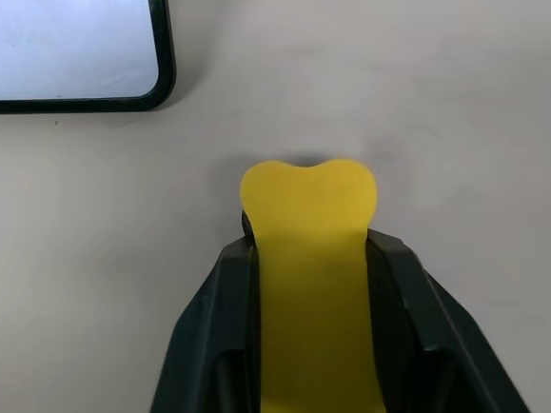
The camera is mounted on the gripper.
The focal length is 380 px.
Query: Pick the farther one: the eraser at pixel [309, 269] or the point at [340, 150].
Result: The point at [340, 150].
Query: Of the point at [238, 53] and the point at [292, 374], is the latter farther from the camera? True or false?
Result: False.
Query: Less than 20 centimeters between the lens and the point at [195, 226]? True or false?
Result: True.
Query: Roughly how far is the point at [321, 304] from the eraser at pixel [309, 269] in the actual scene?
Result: Approx. 0.8 centimeters.
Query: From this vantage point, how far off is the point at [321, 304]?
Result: Approx. 8.4 centimeters.
